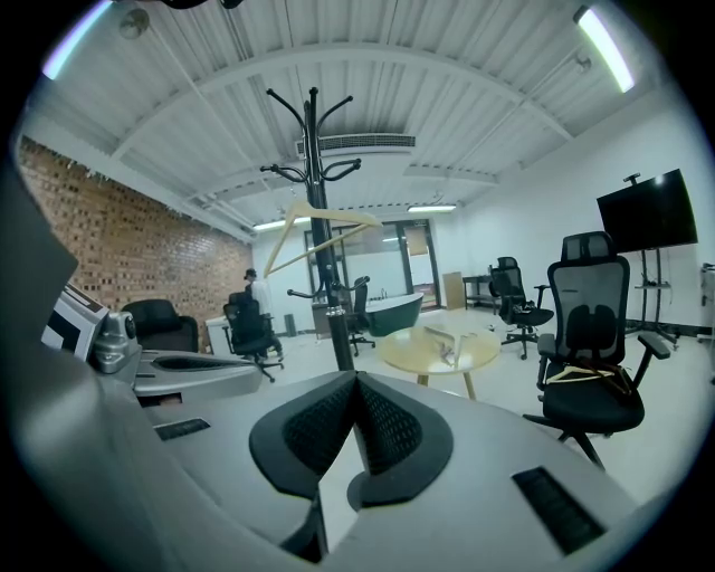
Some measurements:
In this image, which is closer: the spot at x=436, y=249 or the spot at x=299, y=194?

The spot at x=299, y=194.

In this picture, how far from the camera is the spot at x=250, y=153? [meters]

2.14 meters.

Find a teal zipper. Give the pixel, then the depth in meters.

Not in the image.

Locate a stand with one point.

x=330, y=279

